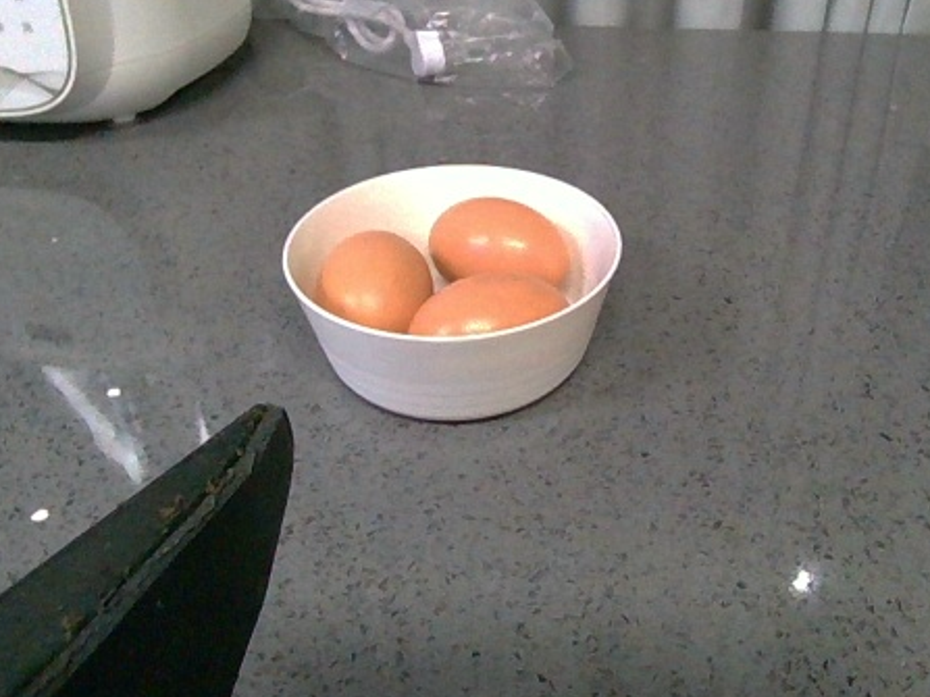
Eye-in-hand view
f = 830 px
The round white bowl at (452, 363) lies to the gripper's left.
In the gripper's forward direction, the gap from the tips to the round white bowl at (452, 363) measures 12.7 cm.
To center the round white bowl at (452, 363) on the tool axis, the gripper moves 3.7 cm to the left and 8.8 cm down.
